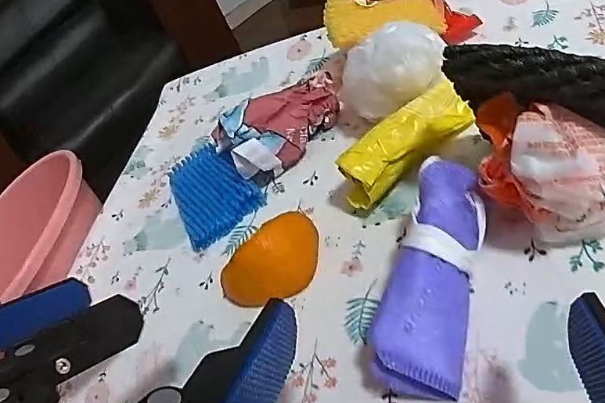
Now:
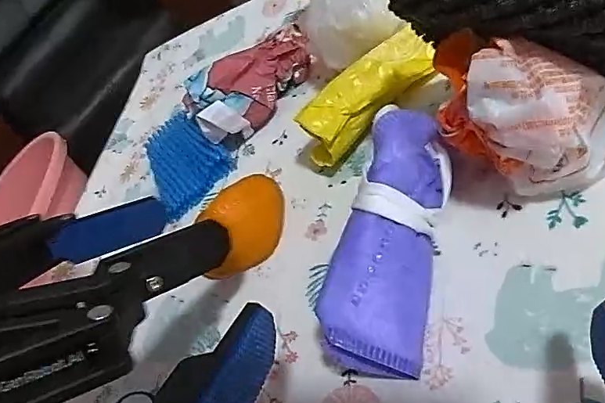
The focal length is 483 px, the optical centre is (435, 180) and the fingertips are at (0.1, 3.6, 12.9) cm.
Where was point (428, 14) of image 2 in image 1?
[476, 77]
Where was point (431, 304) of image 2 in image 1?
[468, 335]
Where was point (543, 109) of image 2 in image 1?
[577, 167]
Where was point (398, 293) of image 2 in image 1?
[446, 323]
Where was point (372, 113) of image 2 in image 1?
[410, 162]
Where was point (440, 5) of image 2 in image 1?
[489, 71]
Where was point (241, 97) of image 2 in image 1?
[275, 137]
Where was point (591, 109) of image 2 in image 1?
out of view
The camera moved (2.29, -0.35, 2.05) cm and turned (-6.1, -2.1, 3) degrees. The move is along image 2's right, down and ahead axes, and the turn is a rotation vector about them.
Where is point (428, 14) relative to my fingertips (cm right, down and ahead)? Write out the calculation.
In image 1: (476, 77)
Lens distortion: small
Corrected for the turn = (476, 77) rotated by (6.1, 2.1, -3) degrees = (488, 19)
Shift in x = 488 - 428 = 60 px
Pixels from centre = 488 - 435 = 53 px
Depth = (focal length * move right - pixels from centre * move ahead) / shift = (483 * 2.29 - 53 * 2.05) / 60 = (1106.07 - 108.65) / 60 = 997.42 / 60 = 16.6 cm
Right of the camera: about -0.3 cm
Down from the camera: about -6.0 cm
From the fingertips = (right, down, depth) - fingertips = (-0.3, -6.0, 16.6) - (0.1, 3.6, 12.9) = (-0.4, -9.6, 3.7) cm
Would the fingertips close on that exact spot? no
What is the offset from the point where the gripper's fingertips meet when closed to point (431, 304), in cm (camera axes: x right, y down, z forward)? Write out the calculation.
In image 1: (468, 335)
Lens distortion: small
Corrected for the turn = (468, 335) rotated by (6.1, 2.1, -3) degrees = (491, 278)
Shift in x = 491 - 431 = 60 px
Pixels from centre = 491 - 435 = 56 px
Depth = (focal length * move right - pixels from centre * move ahead) / shift = (483 * 2.29 - 56 * 2.05) / 60 = (1106.07 - 114.8) / 60 = 991.27 / 60 = 16.5 cm
Right of the camera = (x - centre x) * depth / focal length = (431 - 435) * 16.5 / 483 = -0.1 cm
Down from the camera = (y - centre y) * depth / focal length = (304 - 180) * 16.5 / 483 = 4.2 cm
From the fingertips = (right, down, depth) - fingertips = (-0.1, 4.2, 16.5) - (0.1, 3.6, 12.9) = (-0.2, 0.6, 3.6) cm
Would the fingertips close on that exact spot? no
